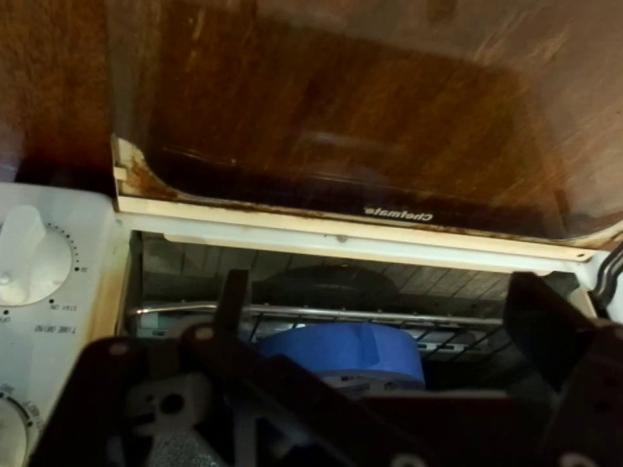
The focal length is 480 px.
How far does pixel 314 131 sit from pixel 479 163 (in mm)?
94

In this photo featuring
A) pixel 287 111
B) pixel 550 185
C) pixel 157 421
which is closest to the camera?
pixel 157 421

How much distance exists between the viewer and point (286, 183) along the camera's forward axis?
0.869 ft

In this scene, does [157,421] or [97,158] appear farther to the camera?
[97,158]

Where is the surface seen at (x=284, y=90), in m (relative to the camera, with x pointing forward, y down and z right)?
(0.212, -0.064, -0.012)

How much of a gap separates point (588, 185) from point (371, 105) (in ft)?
0.50

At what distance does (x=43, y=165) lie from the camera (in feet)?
0.80

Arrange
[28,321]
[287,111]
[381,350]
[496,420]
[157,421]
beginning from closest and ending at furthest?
[496,420] < [157,421] < [28,321] < [287,111] < [381,350]

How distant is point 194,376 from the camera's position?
0.11m

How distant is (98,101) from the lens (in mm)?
210

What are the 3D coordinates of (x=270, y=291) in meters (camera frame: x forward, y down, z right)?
(0.325, 0.040, -0.028)

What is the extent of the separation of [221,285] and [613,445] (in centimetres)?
26.3

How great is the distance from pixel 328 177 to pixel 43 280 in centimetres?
14.8

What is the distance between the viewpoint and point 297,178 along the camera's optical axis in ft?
0.86

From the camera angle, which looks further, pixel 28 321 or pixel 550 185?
pixel 550 185

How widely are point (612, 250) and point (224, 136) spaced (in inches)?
9.02

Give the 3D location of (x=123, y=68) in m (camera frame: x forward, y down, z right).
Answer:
(0.196, -0.069, -0.079)

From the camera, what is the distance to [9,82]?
198 millimetres

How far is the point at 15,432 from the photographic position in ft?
0.54

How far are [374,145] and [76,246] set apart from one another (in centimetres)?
15.2

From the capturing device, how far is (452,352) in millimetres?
365

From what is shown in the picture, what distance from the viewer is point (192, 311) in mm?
315

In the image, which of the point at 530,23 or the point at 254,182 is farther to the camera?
the point at 254,182
